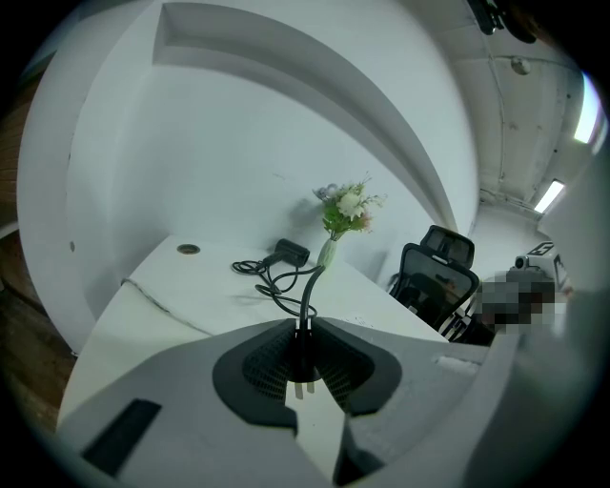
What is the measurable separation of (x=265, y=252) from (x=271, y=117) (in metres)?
0.493

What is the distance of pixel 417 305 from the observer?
2.623 feet

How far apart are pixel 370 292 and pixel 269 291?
1.295 feet

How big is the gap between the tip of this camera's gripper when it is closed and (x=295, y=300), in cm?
24.3

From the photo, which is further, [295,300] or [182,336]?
[295,300]

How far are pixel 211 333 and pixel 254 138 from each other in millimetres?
539

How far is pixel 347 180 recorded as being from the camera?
2.022 ft

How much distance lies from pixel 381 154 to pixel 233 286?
88.4 centimetres

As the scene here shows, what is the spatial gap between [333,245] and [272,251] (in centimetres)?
24.4

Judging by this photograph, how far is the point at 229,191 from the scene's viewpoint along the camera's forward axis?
0.436 meters

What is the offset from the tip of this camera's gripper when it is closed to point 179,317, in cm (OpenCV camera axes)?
(-21.0, 6.7, 6.5)

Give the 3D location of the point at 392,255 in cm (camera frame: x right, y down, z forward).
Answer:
(69.7, 9.7, 104.0)

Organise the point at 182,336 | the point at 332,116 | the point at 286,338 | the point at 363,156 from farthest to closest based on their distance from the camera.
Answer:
the point at 363,156, the point at 332,116, the point at 182,336, the point at 286,338

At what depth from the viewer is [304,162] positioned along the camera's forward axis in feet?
1.663

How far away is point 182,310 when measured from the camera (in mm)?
190

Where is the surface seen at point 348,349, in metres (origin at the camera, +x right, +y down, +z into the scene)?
(0.023, 0.056, 0.065)

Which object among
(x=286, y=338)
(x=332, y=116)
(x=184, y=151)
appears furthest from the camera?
(x=332, y=116)

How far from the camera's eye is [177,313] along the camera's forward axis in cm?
18.0

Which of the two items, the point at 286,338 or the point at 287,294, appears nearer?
the point at 286,338

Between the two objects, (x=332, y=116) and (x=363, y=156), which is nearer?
(x=332, y=116)

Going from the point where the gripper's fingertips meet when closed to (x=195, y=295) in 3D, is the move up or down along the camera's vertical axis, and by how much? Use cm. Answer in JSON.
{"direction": "down", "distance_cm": 4.9}

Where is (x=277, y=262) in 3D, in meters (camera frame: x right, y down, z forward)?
(-0.093, 0.066, 0.497)

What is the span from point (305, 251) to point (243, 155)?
15.42 inches

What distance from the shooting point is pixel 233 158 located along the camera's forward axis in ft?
1.320

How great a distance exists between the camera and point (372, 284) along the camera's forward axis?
59.9 cm

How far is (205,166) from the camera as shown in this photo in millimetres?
374

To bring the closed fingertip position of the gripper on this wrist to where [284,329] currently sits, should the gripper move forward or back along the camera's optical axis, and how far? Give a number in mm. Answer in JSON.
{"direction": "back", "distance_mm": 19}
